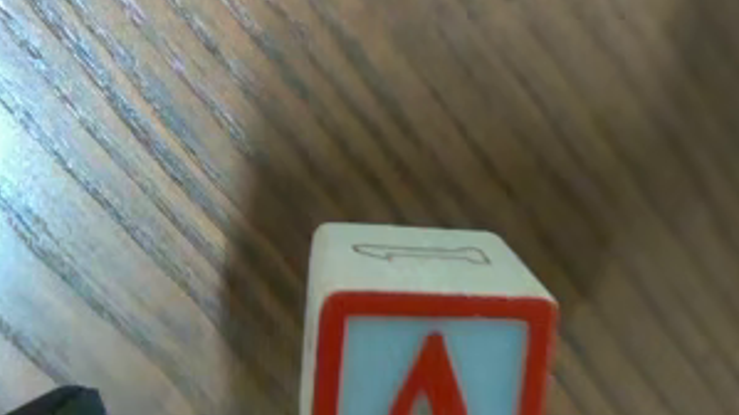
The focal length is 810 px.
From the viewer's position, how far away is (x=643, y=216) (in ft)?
0.434

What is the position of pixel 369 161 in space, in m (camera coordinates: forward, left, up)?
(0.125, 0.000, 0.007)

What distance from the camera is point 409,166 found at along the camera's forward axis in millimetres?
126

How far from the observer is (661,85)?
12.7cm

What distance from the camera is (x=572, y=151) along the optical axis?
12.8 cm

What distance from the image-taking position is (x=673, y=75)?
4.98 inches

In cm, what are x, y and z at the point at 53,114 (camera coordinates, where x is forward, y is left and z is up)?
(11.9, 4.4, 1.3)

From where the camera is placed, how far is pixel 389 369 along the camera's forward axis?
100mm

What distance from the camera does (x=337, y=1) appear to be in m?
0.119

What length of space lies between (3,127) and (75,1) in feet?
0.067

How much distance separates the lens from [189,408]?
132mm

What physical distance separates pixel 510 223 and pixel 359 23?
40 millimetres

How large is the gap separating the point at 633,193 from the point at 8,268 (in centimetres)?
9.7

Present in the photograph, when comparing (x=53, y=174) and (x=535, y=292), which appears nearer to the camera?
(x=535, y=292)

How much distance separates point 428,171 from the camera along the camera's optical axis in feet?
0.416

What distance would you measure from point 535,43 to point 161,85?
0.056 metres

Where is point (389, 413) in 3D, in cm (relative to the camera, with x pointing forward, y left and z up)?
(10.1, -0.3, -2.5)

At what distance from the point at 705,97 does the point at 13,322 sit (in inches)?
4.46

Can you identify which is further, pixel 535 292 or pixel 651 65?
pixel 651 65
